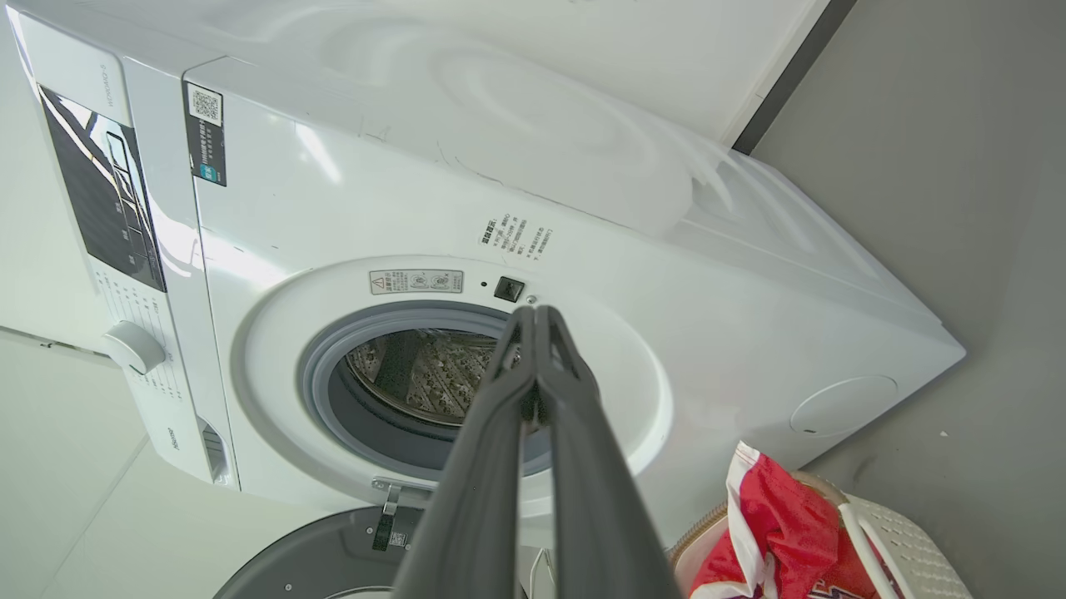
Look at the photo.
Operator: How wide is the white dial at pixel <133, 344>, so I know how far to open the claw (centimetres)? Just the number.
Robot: 5.4
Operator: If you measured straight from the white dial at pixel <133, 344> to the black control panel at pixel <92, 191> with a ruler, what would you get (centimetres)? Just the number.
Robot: 16.9
